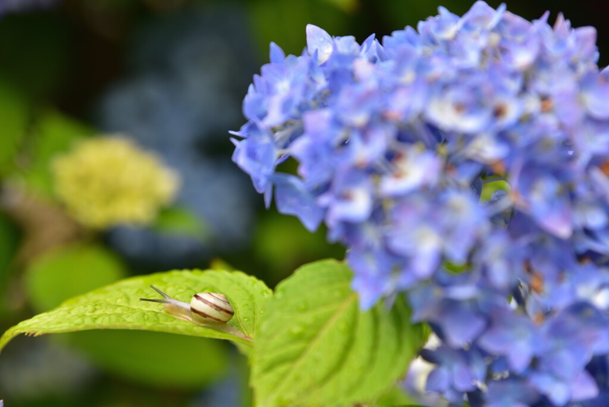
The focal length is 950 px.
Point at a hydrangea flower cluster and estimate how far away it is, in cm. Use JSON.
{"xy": [112, 182], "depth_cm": 49.4}
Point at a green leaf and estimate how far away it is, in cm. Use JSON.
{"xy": [70, 274], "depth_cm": 49.4}
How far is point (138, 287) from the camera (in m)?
0.314
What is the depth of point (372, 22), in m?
0.535
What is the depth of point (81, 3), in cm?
55.8
